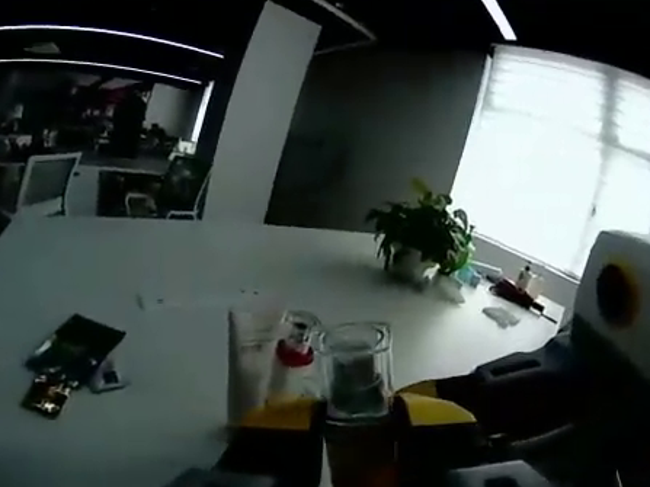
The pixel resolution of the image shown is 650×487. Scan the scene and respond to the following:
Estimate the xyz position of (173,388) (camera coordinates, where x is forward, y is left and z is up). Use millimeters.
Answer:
(349, 211, -195)

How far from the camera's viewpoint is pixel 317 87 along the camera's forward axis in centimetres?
372.6

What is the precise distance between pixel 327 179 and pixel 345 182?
0.261 metres

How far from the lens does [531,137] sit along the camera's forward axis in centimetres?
197.5

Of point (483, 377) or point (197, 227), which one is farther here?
point (197, 227)

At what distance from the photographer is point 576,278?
169.4 cm

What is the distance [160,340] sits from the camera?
435 mm

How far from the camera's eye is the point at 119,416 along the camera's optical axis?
0.267 metres

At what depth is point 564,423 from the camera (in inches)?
3.32

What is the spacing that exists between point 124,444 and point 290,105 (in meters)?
3.187

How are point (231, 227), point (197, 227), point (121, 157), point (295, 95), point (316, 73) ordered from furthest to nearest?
point (316, 73), point (295, 95), point (121, 157), point (231, 227), point (197, 227)

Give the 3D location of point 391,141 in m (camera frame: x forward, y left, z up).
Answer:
(2.917, -0.660, 1.029)

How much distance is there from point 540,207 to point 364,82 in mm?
2350

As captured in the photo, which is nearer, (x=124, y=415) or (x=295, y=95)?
(x=124, y=415)

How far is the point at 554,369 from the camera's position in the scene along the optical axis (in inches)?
4.17

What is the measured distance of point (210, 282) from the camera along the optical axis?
685 mm

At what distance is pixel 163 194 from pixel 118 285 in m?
1.810
